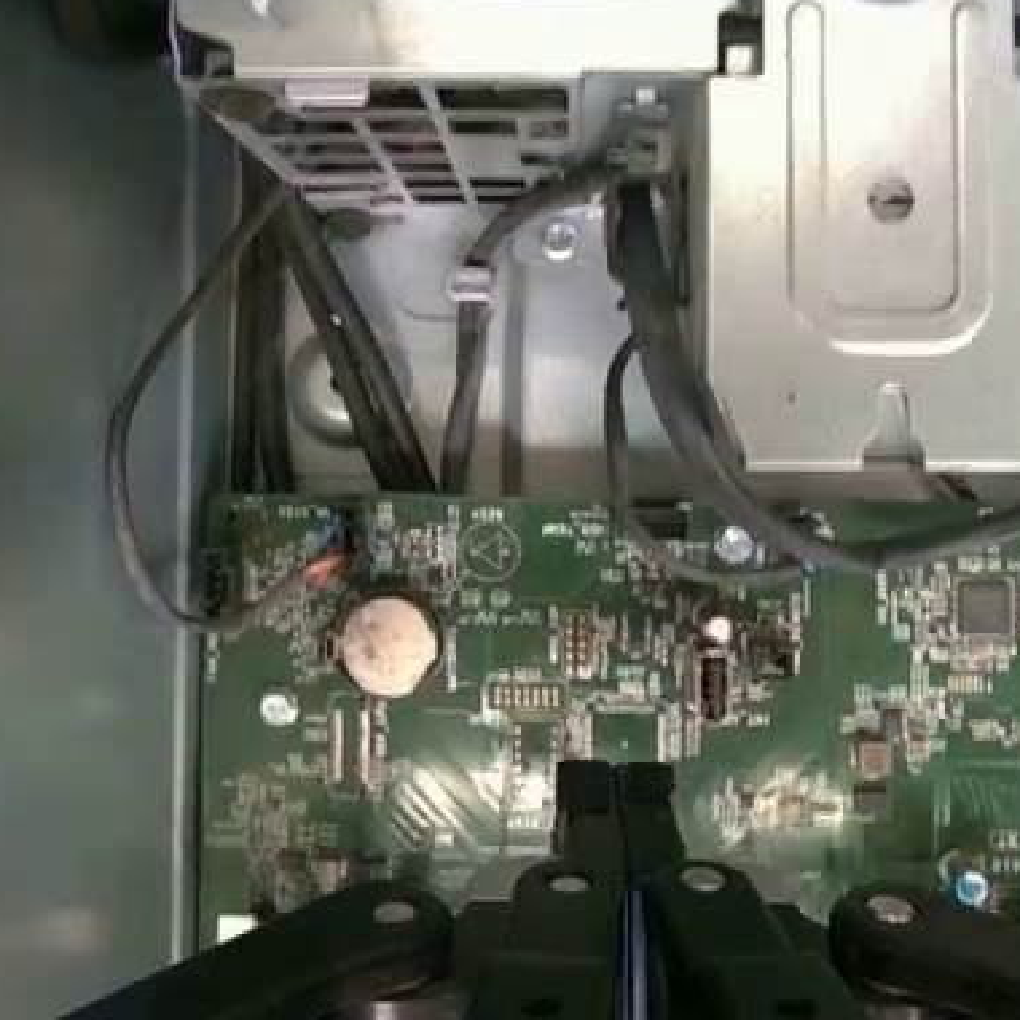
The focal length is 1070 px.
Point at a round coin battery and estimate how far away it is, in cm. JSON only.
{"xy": [387, 640], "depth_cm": 21.6}
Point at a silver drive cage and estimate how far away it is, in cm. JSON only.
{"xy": [865, 135], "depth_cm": 14.1}
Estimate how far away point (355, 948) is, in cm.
9.7
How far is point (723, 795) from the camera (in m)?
0.219
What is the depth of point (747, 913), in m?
0.102
